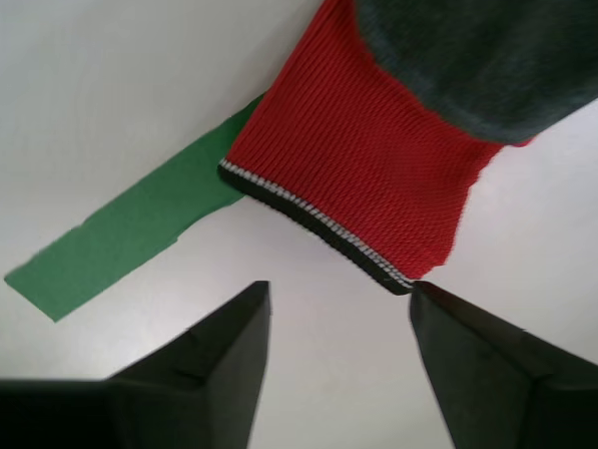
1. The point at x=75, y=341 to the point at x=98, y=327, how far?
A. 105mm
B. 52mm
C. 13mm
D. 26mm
C
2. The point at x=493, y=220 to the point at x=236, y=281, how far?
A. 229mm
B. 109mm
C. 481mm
B
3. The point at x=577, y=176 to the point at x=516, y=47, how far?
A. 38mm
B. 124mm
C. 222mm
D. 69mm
D
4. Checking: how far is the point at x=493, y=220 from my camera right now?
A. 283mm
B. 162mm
B
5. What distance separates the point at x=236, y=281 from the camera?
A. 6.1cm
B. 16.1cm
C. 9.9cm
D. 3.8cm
B
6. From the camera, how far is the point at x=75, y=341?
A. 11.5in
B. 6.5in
B
